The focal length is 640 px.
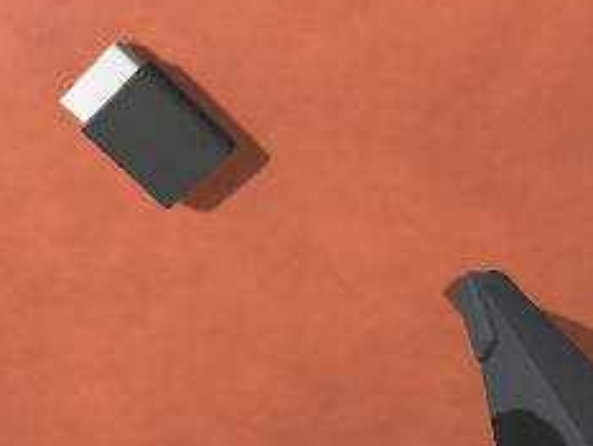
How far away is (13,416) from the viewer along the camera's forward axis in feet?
0.94

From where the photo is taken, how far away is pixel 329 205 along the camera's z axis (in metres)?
0.23

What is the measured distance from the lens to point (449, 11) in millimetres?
201

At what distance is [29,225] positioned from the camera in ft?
0.79

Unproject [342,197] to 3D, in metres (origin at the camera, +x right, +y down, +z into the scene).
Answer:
(0.016, -0.010, 0.234)

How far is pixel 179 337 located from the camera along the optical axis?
10.43 inches

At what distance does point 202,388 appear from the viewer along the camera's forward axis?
0.28 metres

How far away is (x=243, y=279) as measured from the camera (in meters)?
0.25

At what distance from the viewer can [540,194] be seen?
0.23 m

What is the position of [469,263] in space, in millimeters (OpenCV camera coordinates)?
(63, 14, 246)

